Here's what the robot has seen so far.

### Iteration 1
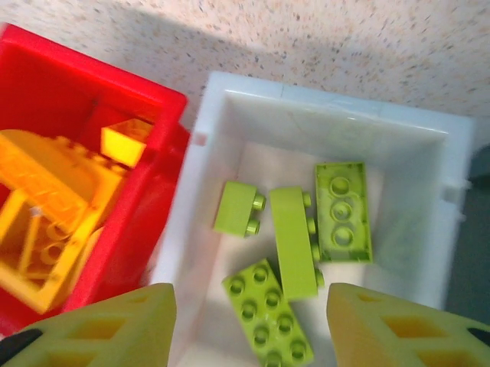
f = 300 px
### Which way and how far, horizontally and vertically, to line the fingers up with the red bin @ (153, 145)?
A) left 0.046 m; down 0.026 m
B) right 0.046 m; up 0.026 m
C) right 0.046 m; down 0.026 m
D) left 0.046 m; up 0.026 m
D)

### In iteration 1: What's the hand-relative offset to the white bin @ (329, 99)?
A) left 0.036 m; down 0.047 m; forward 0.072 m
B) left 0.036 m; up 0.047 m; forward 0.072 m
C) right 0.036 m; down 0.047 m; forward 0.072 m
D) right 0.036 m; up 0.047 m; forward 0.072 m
D)


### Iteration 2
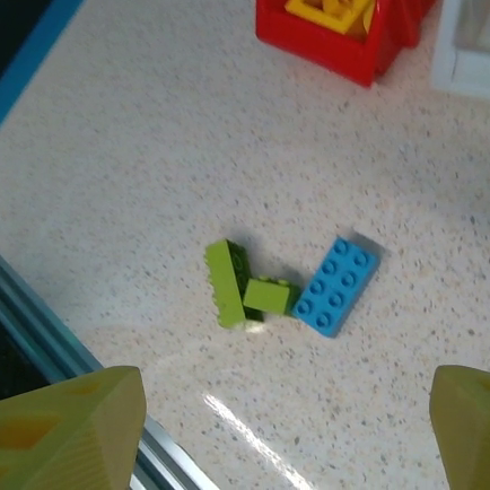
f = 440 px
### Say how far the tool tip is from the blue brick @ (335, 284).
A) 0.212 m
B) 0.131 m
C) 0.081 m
A)

